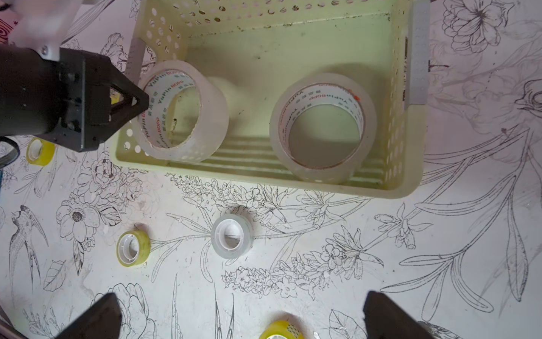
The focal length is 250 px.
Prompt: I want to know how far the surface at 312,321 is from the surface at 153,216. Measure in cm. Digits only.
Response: 23.1

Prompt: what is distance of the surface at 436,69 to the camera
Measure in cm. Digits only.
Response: 27.6

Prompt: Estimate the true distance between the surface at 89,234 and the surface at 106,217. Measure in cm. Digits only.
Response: 3.9

